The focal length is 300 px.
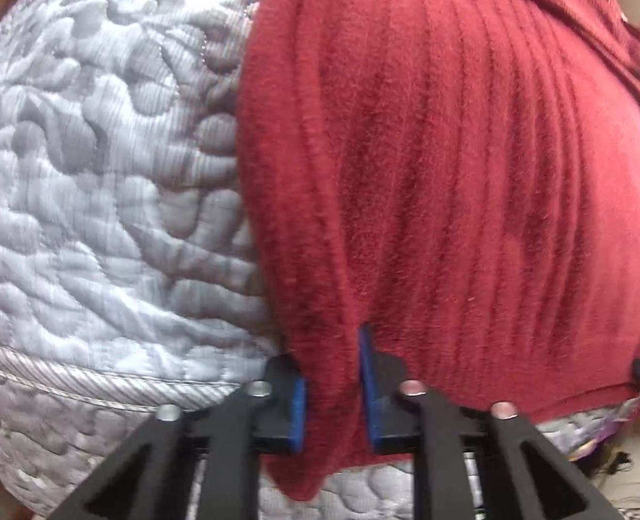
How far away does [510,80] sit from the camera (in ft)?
0.382

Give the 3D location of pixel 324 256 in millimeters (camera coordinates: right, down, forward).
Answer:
(1, -1, 89)

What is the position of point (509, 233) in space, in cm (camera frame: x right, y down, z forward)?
(9.5, -1.3, 12.9)

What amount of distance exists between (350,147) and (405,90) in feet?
0.114

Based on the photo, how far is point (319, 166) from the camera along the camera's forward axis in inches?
3.50

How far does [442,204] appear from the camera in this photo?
114 mm

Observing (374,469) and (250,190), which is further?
(374,469)

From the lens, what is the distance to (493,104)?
0.379ft

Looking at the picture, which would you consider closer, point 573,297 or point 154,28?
point 154,28

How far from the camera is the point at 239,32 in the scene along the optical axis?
0.294 feet

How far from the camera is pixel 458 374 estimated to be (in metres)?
0.126

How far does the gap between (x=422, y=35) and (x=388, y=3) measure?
0.024 m

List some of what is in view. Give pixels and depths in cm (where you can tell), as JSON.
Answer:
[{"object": "quilted grey mattress", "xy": [89, 165]}, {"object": "red sweater", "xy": [457, 165], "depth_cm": 11.4}]

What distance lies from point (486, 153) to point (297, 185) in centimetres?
9.5

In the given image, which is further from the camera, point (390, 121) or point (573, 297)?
point (573, 297)

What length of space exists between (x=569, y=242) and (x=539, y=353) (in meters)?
0.069

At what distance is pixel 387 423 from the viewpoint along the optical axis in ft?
0.207

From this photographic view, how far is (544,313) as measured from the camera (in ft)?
0.446
